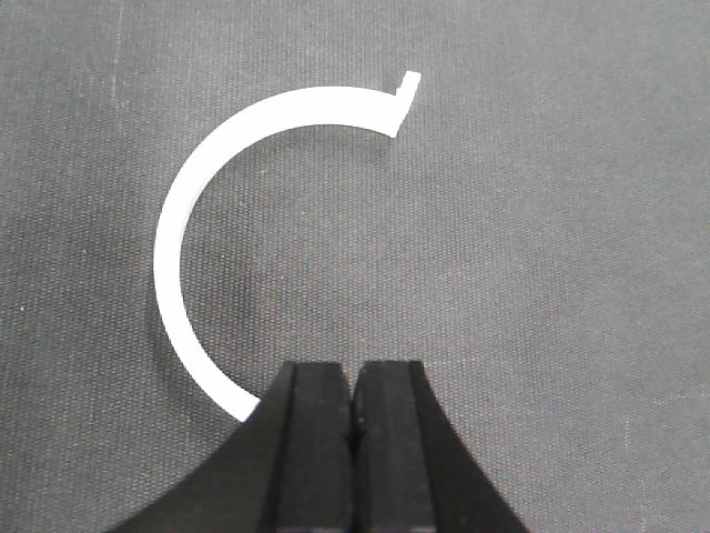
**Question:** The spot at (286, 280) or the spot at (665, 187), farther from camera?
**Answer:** spot at (665, 187)

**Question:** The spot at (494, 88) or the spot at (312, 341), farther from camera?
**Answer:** spot at (494, 88)

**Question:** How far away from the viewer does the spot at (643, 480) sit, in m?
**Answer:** 0.268

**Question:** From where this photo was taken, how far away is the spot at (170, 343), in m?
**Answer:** 0.251

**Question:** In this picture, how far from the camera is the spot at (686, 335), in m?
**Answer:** 0.288

